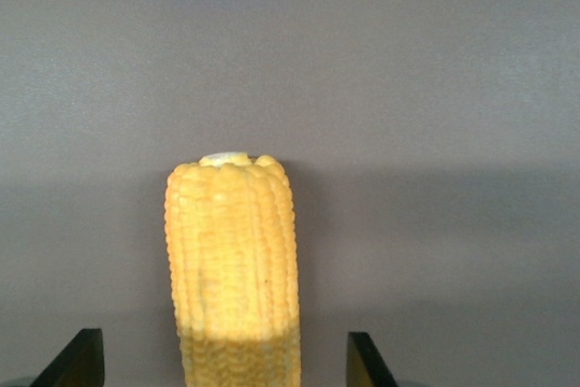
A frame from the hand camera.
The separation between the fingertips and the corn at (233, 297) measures 2.5 centimeters.
